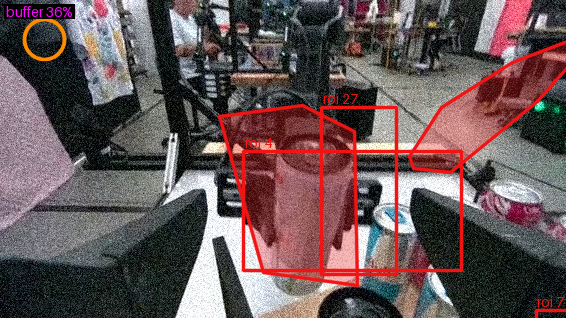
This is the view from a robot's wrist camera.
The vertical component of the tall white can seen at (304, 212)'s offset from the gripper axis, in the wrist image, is 56 mm down.
